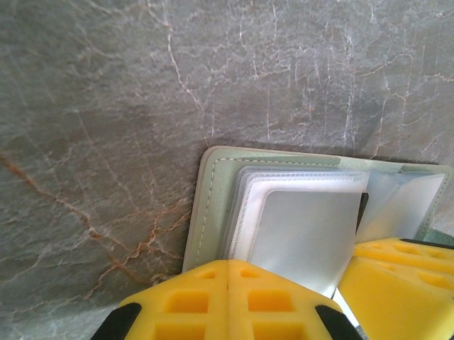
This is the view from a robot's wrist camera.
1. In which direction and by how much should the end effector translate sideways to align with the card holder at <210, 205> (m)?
0.005 m to the left
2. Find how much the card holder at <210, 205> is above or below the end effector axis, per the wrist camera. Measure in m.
0.025 m up
